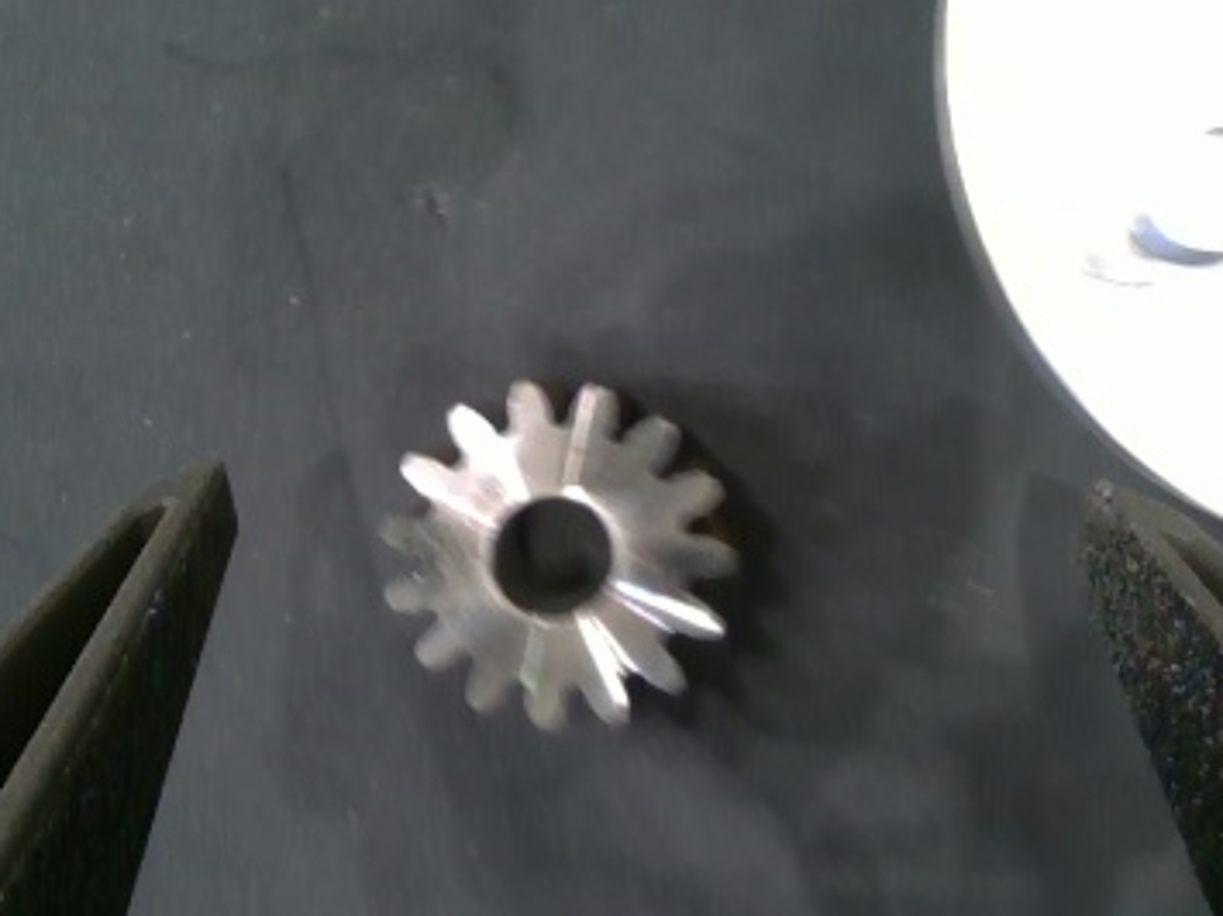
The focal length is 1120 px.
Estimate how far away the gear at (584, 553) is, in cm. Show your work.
Actual size ≈ 3.9 cm
Endpoints: (416, 562), (729, 546)
Apparent size = √((729 − 416)² + (562 − 546)²) = 313 px
Distance = focal length × actual size ÷ apparent size = 1120 × 3.9 ÷ 313 = 14.0 cm
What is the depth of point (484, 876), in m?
0.168
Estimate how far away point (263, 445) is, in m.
0.161
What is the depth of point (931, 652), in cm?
15.6
